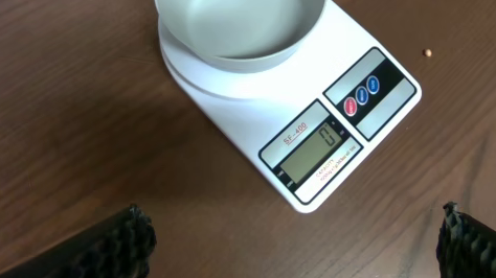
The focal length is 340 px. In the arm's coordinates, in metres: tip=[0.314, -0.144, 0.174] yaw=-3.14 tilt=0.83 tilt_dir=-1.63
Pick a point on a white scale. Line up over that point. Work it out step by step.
White scale: at (307, 114)
Going straight down, the gripper lands at: (280, 238)
Offset right in the image ≈ 0.018 m
Offset up in the image ≈ 0.094 m
Image right, in the arm's axes = (cos(yaw), sin(yaw)) = (cos(-3.14), sin(-3.14)) = (-1.000, -0.002)
Image up, in the arm's axes = (-sin(yaw), cos(yaw)) = (0.002, -1.000)
Move = offset right × image right + offset up × image up = 0.018 × (-1.000, -0.002) + 0.094 × (0.002, -1.000) = (-0.018, -0.094) m
Target = tip + move = (0.314, -0.144) + (-0.018, -0.094) = (0.296, -0.238) m
Length of the move = √((-0.018)² + (-0.094)²) = 0.096 m
Lined up before moving (within 0.02 m)? 0.096 ≥ 0.02, so no
